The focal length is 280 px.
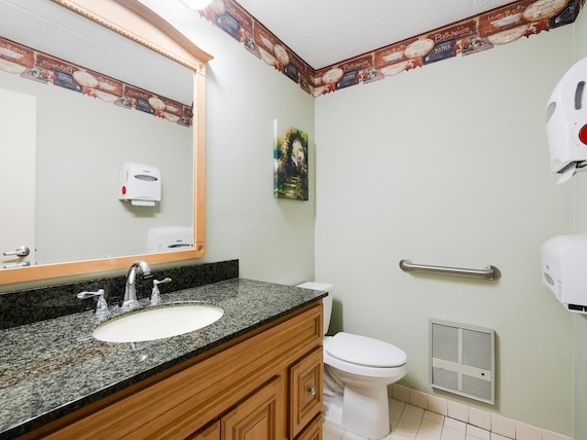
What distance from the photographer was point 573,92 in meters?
0.98

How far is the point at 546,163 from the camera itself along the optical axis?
5.19 ft

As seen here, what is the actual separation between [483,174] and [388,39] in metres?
1.09

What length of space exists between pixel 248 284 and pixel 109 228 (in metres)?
0.67

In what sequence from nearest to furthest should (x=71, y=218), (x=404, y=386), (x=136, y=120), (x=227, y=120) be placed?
(x=71, y=218), (x=136, y=120), (x=227, y=120), (x=404, y=386)

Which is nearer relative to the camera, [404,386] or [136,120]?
[136,120]

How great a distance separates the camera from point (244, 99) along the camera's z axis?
1645 mm

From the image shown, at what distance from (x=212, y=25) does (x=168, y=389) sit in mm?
1640

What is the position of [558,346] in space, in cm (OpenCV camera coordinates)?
(142, 68, 156)

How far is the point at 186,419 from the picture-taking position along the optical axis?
2.25ft

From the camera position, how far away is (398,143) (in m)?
1.97

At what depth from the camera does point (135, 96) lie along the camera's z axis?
1.15 metres

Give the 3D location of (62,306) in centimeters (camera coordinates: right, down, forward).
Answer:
(-76, 29, 89)

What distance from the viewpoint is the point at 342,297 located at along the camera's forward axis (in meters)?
2.20

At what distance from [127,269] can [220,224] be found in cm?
51

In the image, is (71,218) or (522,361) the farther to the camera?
(522,361)

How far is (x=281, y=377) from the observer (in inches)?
39.4

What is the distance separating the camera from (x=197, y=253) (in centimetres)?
135

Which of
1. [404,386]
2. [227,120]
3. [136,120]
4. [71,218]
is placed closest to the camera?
[71,218]

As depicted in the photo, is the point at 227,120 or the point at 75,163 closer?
the point at 75,163

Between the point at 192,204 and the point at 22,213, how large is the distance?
0.62 metres

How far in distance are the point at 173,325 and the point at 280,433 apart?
1.79 feet

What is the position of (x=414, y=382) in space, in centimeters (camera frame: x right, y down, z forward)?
(81, 110, 192)
